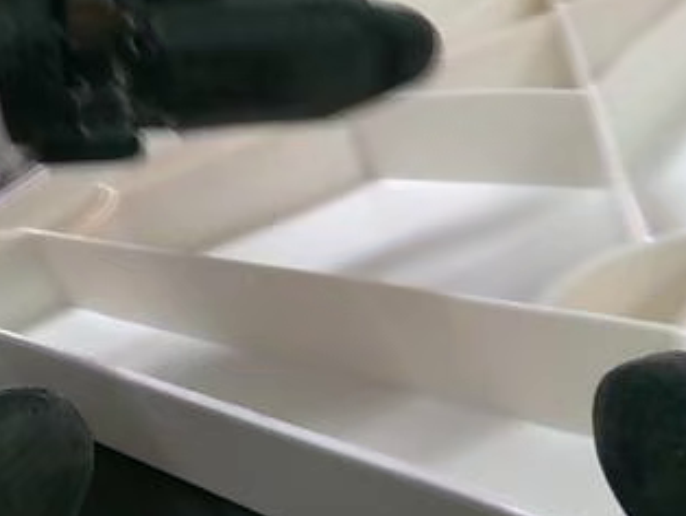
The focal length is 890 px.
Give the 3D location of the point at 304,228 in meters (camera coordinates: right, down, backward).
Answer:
(-0.014, -0.010, -0.324)

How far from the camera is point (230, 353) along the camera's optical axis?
0.818ft

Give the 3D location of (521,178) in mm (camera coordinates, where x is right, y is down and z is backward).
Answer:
(58, -26, -297)

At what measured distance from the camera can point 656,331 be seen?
166 mm

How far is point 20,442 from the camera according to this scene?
0.261 ft

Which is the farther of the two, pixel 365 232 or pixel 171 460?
pixel 365 232

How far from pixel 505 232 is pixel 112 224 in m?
0.143

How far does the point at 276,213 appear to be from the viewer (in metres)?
0.331

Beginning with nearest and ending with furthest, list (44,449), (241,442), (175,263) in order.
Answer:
(44,449) < (241,442) < (175,263)

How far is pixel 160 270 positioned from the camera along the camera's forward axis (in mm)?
258

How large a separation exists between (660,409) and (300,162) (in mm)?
253

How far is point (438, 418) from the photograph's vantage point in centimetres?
20.7

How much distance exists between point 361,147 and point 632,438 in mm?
250

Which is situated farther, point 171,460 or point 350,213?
point 350,213

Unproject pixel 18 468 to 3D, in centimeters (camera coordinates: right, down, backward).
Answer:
(-3.0, 1.9, -7.7)

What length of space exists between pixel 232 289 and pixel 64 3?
0.083 m

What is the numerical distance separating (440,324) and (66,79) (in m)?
0.102

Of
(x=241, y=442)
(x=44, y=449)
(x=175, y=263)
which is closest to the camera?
(x=44, y=449)

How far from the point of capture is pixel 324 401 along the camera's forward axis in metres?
0.222

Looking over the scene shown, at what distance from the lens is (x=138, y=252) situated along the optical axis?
264 millimetres

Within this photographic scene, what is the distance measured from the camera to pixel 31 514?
78 millimetres

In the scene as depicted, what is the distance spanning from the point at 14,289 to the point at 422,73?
175 millimetres

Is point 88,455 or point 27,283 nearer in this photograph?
point 88,455
